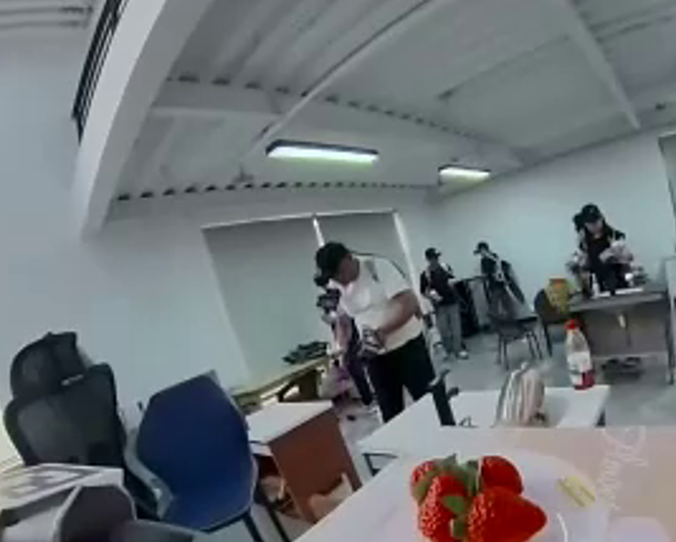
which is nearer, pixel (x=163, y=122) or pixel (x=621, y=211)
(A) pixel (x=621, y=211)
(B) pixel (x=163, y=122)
(B) pixel (x=163, y=122)
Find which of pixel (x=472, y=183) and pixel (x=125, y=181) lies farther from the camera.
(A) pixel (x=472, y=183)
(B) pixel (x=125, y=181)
(A) pixel (x=472, y=183)
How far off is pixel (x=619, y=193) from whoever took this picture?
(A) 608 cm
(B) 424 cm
(B) 424 cm
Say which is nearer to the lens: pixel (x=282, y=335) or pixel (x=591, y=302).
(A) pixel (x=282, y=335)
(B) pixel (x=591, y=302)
(B) pixel (x=591, y=302)
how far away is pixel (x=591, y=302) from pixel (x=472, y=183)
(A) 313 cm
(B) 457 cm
(A) 313 cm
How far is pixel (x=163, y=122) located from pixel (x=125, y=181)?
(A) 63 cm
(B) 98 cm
(B) 98 cm
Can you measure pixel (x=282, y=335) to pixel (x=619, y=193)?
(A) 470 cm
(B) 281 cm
(A) 470 cm
